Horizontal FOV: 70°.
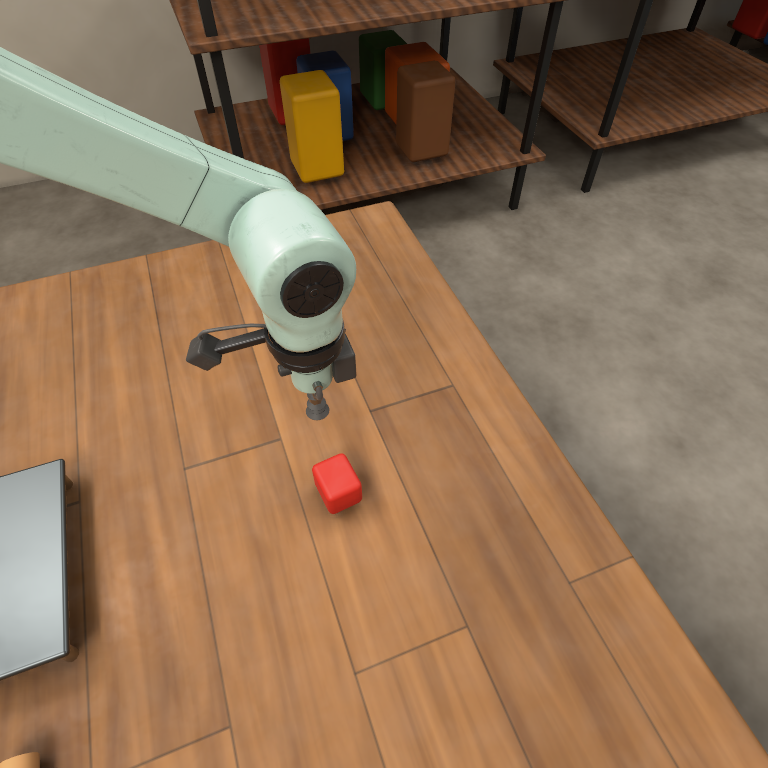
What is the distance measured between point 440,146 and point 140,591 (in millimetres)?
2078

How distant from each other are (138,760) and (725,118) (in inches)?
125.45

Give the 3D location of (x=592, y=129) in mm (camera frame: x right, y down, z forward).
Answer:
(947, -1156, 2474)

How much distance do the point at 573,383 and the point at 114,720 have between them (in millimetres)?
1682

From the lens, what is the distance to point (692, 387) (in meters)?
1.908

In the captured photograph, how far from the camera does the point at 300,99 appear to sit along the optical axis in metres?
1.918

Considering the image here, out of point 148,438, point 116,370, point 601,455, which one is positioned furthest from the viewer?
point 601,455

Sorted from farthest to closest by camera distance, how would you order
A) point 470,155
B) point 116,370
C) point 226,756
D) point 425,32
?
point 425,32, point 470,155, point 116,370, point 226,756

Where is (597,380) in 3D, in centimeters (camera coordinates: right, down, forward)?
(75.5, -1.2, 192.7)

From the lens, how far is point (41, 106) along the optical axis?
31.4 centimetres

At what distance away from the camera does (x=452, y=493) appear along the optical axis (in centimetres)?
74.8

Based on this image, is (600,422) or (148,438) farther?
(600,422)

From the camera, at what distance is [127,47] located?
96.04 inches

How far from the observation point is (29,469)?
718mm

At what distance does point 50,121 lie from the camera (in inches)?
12.63

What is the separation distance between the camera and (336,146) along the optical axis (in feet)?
6.875

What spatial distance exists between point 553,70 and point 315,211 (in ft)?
9.971

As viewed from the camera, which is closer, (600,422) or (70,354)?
(70,354)

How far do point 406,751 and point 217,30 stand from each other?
1.869 meters

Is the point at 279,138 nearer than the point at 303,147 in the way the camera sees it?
No

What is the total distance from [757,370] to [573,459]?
0.826 meters

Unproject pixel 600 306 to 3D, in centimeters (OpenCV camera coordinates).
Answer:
(85.8, -30.7, 216.0)

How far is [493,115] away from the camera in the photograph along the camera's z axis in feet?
8.385
